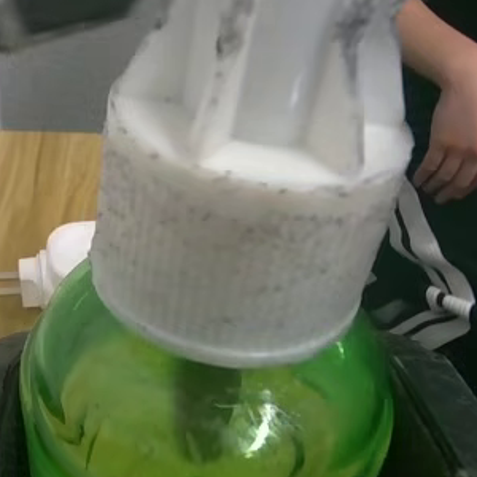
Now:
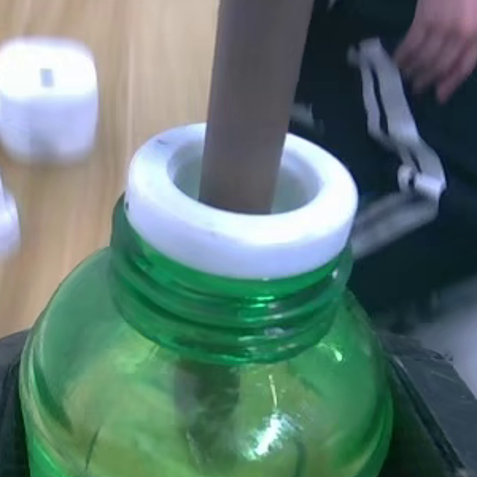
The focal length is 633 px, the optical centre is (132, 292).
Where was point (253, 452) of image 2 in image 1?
moved
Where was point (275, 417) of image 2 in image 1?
moved
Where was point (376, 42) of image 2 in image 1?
hidden
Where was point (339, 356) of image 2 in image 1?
on the gripper
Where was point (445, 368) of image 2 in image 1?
on the gripper
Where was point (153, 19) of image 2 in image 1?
hidden
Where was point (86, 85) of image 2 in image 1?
hidden
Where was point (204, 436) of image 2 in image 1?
moved
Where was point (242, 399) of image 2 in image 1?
moved
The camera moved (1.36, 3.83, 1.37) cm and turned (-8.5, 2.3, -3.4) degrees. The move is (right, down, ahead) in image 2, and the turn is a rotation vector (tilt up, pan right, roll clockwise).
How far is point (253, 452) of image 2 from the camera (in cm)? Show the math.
In image 1: it moved, so can't triangulate
Depth ≈ 6.4 cm
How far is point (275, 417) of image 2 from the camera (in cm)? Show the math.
In image 1: it moved, so can't triangulate
Depth ≈ 6.4 cm
